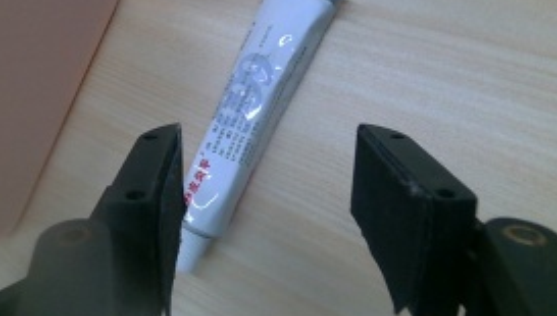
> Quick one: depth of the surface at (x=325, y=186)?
approx. 18.2 centimetres
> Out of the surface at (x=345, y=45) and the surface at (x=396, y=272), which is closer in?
the surface at (x=396, y=272)
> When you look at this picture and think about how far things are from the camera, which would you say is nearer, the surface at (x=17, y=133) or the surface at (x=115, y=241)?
the surface at (x=115, y=241)
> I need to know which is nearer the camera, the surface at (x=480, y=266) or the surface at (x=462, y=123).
the surface at (x=480, y=266)
